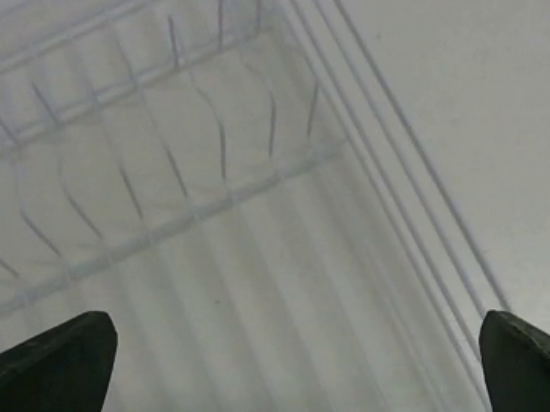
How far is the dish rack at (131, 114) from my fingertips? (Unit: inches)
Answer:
12.7
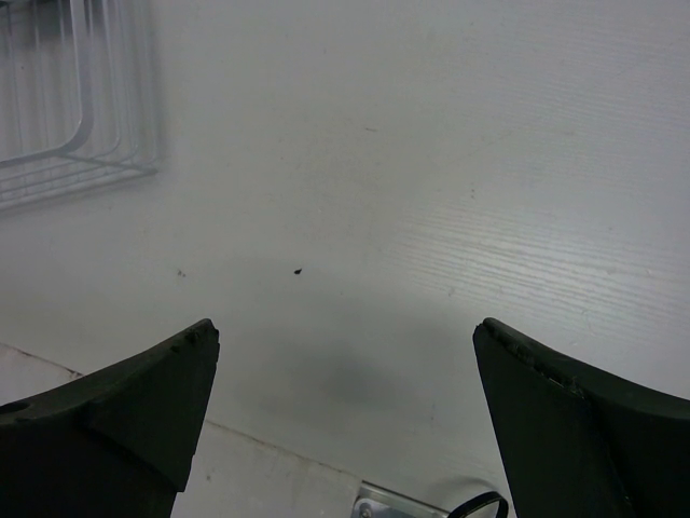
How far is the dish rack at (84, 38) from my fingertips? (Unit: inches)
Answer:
17.1
